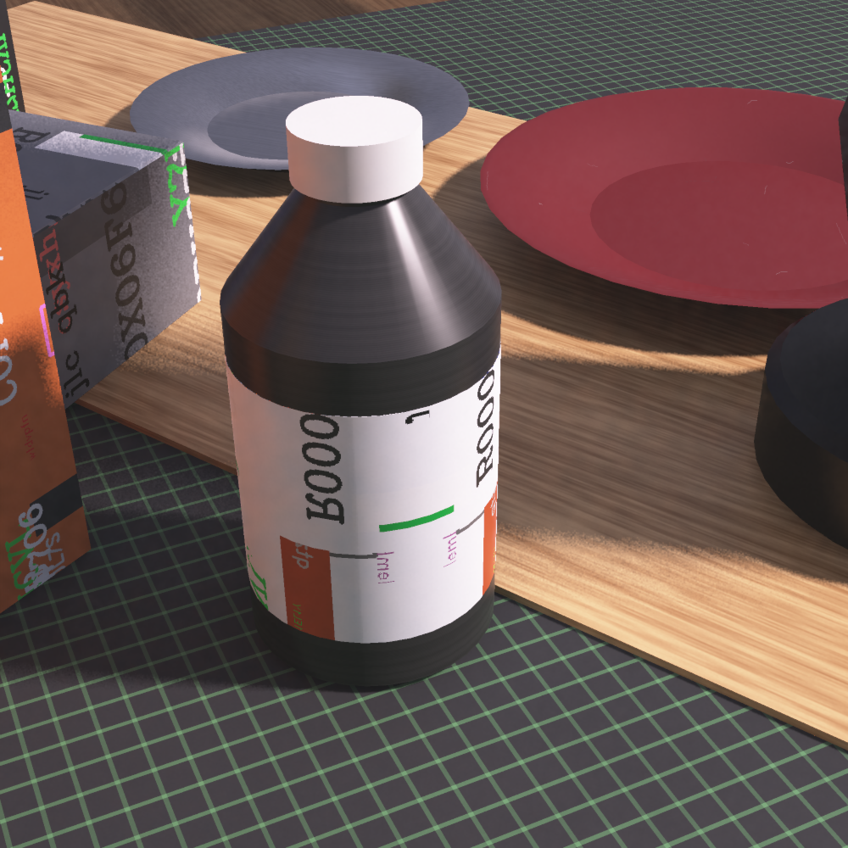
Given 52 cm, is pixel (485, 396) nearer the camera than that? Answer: Yes
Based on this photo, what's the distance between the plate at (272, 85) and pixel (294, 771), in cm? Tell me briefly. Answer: Roughly 45.3 cm.
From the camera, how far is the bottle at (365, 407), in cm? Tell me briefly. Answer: 30.1 cm from the camera.
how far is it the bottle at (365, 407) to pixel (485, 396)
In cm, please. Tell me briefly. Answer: Roughly 3.3 cm in a straight line.
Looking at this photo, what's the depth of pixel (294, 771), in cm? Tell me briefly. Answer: 32.8 cm or so.
